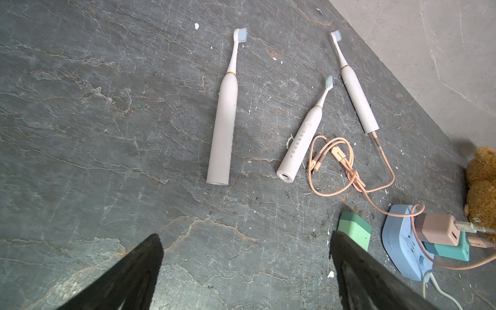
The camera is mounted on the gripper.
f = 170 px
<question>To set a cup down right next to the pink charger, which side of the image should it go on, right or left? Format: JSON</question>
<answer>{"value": "right"}</answer>
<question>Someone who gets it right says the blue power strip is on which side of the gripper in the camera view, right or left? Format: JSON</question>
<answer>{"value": "right"}</answer>
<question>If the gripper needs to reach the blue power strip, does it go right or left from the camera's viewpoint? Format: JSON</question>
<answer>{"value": "right"}</answer>
